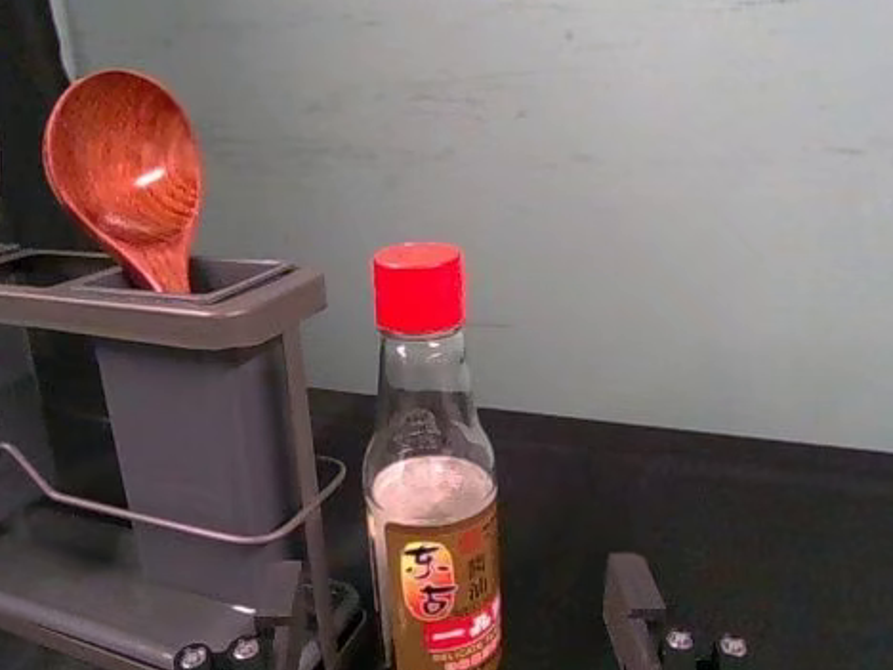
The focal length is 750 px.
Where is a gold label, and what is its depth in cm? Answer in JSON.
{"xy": [439, 565], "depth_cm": 25.1}
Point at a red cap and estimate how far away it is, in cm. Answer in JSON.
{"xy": [418, 275], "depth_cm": 22.8}
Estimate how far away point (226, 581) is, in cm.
27.8
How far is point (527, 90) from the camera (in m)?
0.75
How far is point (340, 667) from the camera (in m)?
0.30
